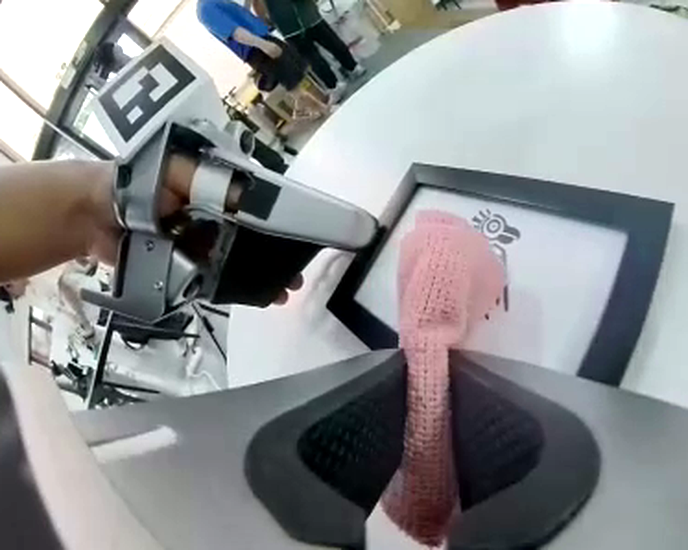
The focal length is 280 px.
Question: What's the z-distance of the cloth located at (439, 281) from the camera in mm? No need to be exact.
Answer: About 84 millimeters from the camera.

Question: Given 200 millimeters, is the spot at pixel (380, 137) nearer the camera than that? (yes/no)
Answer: no

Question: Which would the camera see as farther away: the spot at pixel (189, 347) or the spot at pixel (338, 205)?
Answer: The spot at pixel (189, 347), it's more distant.

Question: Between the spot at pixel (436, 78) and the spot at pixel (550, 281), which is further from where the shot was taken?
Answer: The spot at pixel (436, 78) is farther.

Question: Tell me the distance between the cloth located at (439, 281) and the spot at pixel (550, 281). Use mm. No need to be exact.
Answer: roughly 51 millimeters

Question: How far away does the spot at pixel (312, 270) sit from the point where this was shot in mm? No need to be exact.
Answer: It's about 234 millimeters away.

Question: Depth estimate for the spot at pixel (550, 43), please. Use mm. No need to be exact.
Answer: It's 129 millimeters away.

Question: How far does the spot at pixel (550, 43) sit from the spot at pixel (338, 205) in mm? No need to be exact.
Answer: 215 millimeters or so.

